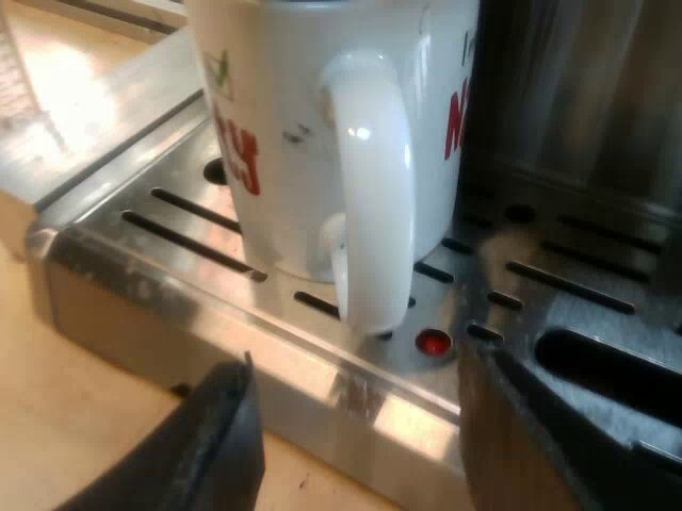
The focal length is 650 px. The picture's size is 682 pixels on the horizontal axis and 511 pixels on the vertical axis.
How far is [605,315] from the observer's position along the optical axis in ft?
0.667

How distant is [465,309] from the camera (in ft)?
0.674

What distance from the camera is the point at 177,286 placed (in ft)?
0.701

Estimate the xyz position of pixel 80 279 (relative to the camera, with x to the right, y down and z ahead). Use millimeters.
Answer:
(-91, 4, 220)

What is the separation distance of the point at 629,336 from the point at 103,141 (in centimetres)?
21.6

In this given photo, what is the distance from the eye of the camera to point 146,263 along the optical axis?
0.220 m

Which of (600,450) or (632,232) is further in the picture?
(632,232)

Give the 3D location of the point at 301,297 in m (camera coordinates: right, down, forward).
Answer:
(-0.016, 0.010, 0.213)

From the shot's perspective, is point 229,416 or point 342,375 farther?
point 342,375

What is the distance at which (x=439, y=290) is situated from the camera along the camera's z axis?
0.694ft

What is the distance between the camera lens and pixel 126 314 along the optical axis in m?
0.217

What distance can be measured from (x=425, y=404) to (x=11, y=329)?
0.180 metres

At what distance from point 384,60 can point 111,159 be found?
0.157m

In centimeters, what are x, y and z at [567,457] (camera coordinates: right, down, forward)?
(2.7, 2.4, 8.3)

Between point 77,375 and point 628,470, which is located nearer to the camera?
point 628,470

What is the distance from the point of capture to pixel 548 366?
201 mm

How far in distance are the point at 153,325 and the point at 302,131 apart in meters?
0.087

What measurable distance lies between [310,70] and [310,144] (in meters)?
0.020

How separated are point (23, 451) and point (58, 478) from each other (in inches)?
0.74

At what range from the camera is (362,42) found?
5.95 inches

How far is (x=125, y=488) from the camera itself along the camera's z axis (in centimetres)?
7.8
